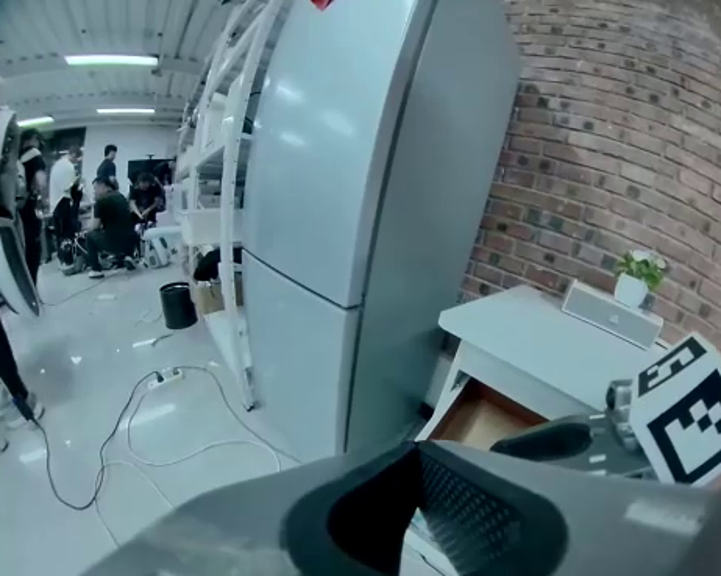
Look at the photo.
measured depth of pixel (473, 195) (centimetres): 60
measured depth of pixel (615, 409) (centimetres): 9
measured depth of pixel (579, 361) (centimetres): 22
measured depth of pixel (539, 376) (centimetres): 19
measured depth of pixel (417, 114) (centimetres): 35
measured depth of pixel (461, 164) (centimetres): 49
